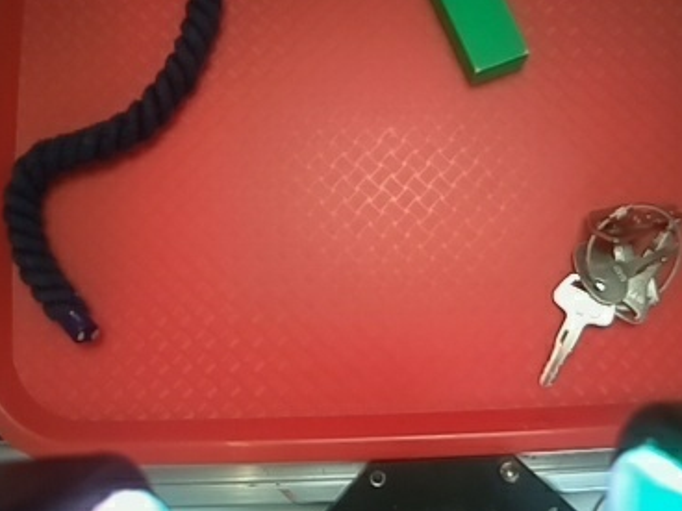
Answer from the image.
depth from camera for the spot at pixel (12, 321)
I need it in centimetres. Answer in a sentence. The range from the camera to the spot at pixel (12, 321) is 29.1 centimetres.
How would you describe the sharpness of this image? Slightly soft, with limited fine detail
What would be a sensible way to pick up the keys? Pinch the ring or a key gently
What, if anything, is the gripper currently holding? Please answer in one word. Nothing
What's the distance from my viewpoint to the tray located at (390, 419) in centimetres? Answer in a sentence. The camera depth at the tray located at (390, 419) is 27.0 centimetres.
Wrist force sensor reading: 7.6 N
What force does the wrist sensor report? 7.6 N
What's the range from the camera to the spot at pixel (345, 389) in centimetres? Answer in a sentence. The spot at pixel (345, 389) is at a depth of 27.6 centimetres.
